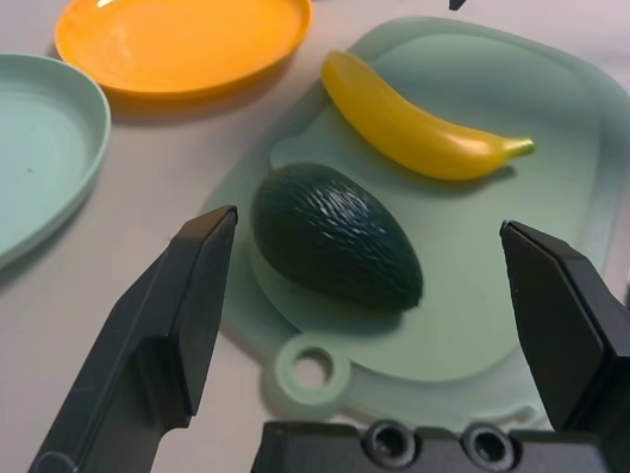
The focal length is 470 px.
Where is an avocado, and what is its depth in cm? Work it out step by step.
Pixel: (323, 230)
Edge pixels: (255, 196), (422, 279)
Span in pixels = √((422 - 255)² + (279 - 196)²) = 186 px
Physical span ≈ 8.7 cm
Depth = focal length × physical span / span in pixels = 470 × 8.7 / 186 = 22.0 cm
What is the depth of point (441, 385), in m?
0.216
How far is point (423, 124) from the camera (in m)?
0.280
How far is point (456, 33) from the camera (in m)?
0.382
